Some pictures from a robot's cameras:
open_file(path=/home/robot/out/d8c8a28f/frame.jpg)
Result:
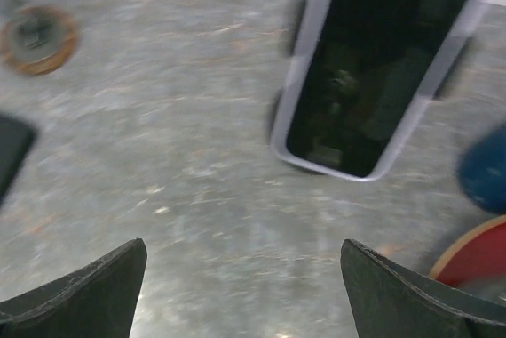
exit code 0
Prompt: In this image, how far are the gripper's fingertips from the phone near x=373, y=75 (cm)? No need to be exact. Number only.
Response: 12

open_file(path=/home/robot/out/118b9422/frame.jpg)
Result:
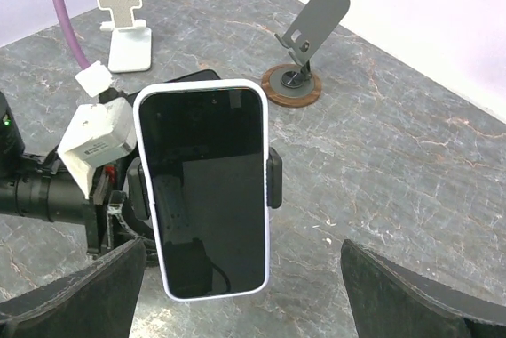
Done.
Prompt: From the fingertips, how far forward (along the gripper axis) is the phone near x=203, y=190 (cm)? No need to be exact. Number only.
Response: 6

